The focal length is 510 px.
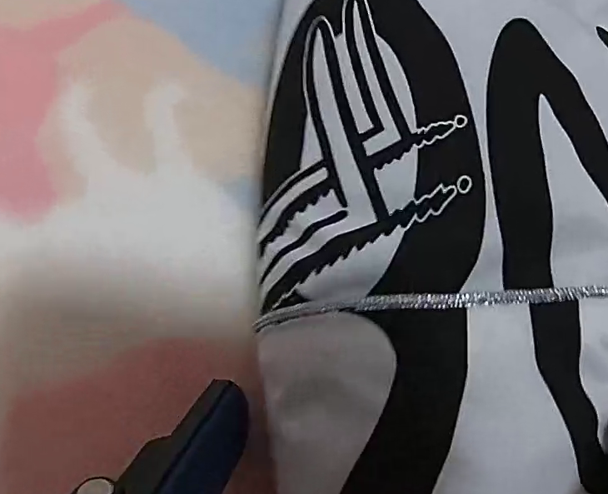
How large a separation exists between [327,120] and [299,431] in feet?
0.228

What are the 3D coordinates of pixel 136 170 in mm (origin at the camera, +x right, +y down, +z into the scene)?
(-48, -21, 138)

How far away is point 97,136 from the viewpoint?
0.138m

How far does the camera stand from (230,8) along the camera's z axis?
164 millimetres

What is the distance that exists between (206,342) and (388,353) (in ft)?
0.170

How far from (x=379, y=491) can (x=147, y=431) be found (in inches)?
2.34

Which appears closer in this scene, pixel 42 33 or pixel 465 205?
pixel 465 205

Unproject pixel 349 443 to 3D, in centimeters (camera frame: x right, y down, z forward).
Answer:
(0.8, 3.8, 9.4)

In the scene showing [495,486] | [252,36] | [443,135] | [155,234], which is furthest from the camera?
[252,36]

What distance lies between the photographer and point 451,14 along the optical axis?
0.119 m

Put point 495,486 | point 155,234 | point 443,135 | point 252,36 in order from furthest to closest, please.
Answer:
1. point 252,36
2. point 155,234
3. point 443,135
4. point 495,486

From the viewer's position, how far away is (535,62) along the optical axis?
117 mm

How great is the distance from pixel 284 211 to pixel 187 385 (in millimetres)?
49

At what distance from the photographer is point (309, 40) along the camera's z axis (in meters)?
0.128

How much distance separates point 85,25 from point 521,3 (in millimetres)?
135

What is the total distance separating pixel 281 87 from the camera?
0.133 m

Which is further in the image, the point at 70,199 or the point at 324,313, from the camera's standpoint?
the point at 70,199

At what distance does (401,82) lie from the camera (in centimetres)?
11.4

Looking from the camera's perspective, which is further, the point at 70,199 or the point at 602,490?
the point at 70,199

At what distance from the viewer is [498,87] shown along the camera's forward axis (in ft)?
0.371

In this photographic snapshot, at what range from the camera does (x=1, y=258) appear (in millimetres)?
119

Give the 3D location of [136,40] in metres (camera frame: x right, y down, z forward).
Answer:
(-0.057, -0.065, 0.151)

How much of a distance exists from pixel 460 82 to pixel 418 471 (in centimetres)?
8.7
